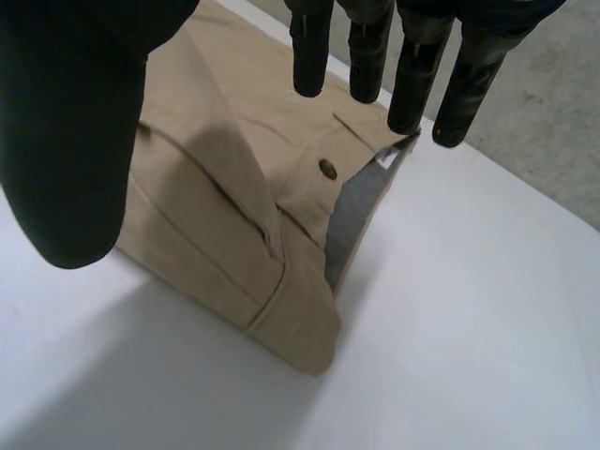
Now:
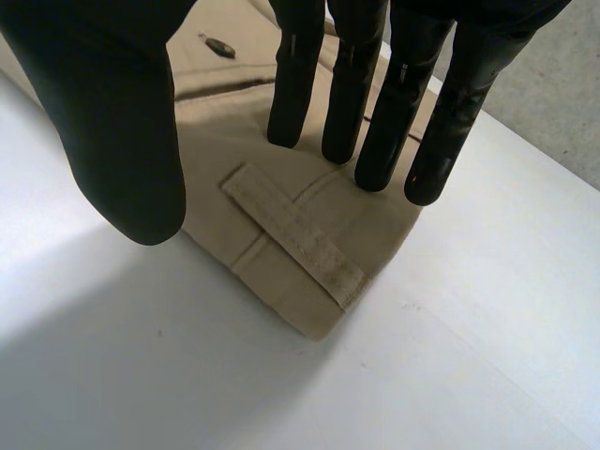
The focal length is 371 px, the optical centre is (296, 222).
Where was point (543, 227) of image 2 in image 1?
[454, 208]
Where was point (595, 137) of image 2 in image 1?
[504, 125]
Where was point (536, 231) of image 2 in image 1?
[448, 212]
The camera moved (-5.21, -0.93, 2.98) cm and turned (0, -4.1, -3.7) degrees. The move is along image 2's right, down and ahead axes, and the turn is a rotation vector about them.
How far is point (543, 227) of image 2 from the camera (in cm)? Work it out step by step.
In image 1: (454, 208)
Lens distortion: small
Corrected for the turn = (454, 208) rotated by (0, 4.1, 3.7) degrees = (487, 219)
Shift in x = 487 − 543 = -56 px
Pixels from centre = 487 − 296 = 191 px
Depth = (focal length × move right − pixels from centre × move ahead) ÷ shift = (371 × (-5.21) − 191 × 2.98) ÷ (-56) = (-1932.91 − 569.18) ÷ (-56) = -2502.09 ÷ (-56) = 44.7 cm
